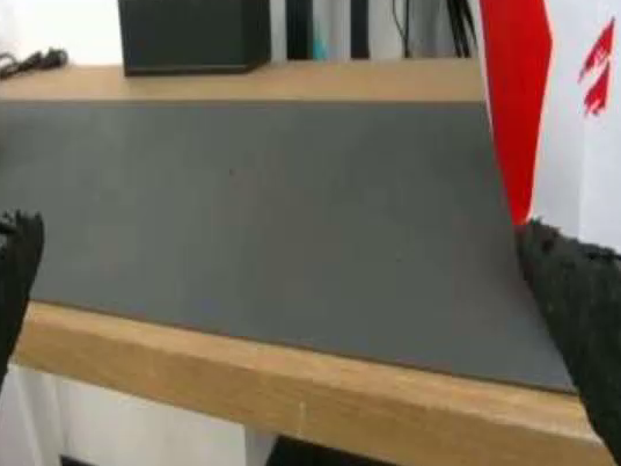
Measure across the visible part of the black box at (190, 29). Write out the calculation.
Actual size ≈ 22.4 cm
Edge pixels: (121, 34), (269, 24)
Size in pixels = √((269 - 121)² + (34 - 24)²) = 148 px
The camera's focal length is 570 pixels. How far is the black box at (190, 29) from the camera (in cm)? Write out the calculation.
Distance = focal length · actual size / size in pixels = 570 · 22.4 / 148 = 86.3 cm
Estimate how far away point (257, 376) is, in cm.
24.7
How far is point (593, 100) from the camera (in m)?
0.20
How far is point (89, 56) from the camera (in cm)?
106.2
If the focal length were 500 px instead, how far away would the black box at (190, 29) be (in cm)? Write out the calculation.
Distance = focal length · actual size / size in pixels = 500 · 22.4 / 148 = 75.7 cm
